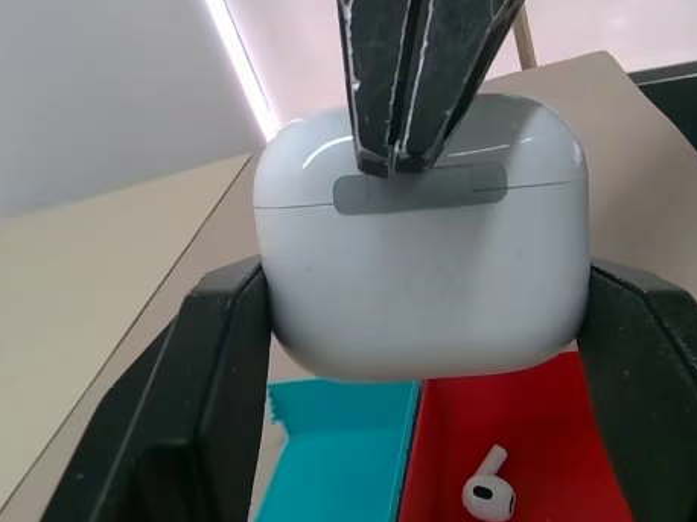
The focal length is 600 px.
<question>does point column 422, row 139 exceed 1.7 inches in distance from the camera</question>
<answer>Yes.</answer>
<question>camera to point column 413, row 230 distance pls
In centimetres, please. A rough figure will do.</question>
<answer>Approximately 9 centimetres.</answer>
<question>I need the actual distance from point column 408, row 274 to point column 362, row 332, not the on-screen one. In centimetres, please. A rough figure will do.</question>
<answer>Approximately 1 centimetre.</answer>
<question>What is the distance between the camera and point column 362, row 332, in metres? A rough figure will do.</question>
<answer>Approximately 0.09 metres.</answer>
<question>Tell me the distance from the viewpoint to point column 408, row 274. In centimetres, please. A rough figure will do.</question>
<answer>Approximately 9 centimetres.</answer>
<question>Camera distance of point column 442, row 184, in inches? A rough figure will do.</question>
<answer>Approximately 3 inches.</answer>
